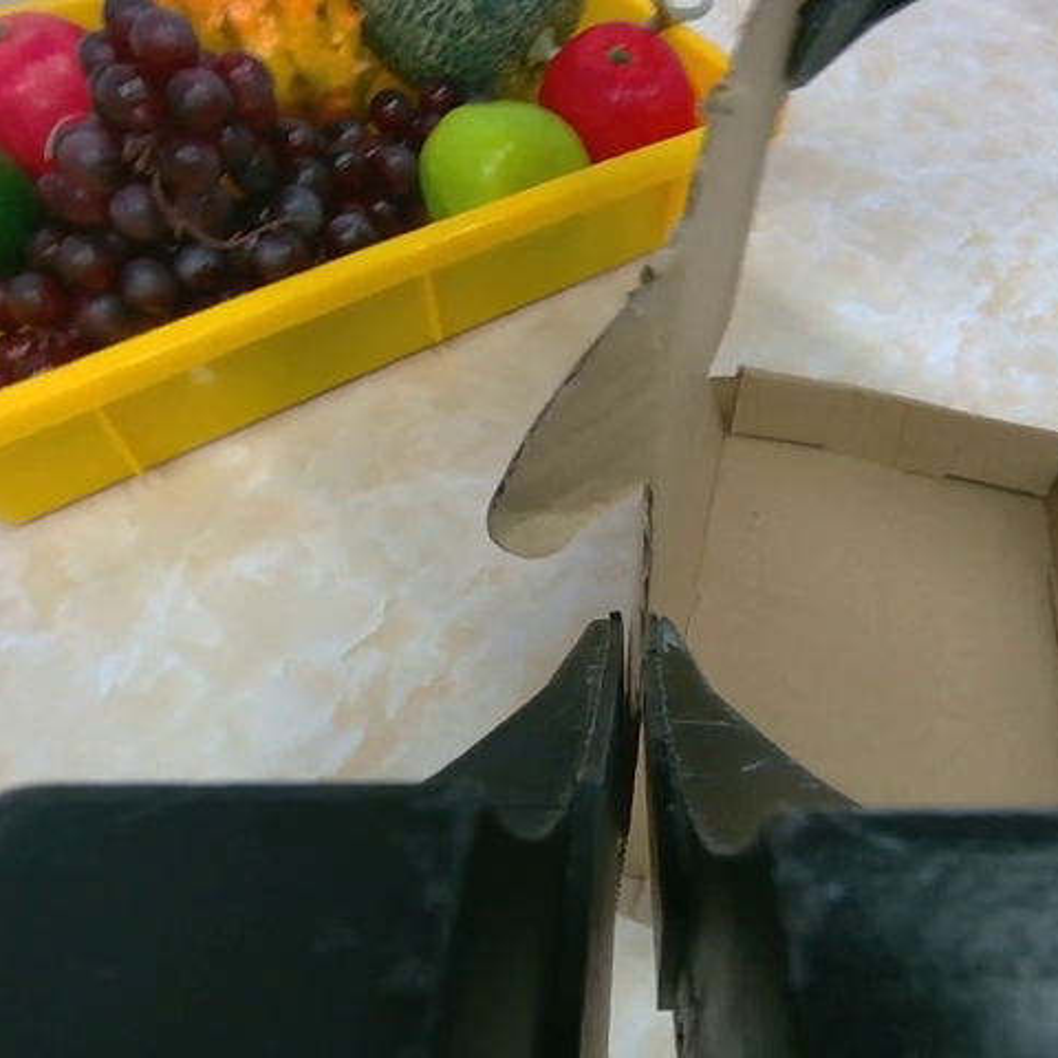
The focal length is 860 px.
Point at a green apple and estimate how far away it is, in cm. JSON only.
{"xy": [490, 153], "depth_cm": 34.2}
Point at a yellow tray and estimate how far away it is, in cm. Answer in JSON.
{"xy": [54, 439], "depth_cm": 28.0}
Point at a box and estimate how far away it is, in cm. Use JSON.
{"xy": [887, 574], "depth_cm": 31.7}
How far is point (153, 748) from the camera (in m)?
0.27
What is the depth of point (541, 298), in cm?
39.0
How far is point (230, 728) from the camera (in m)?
0.27
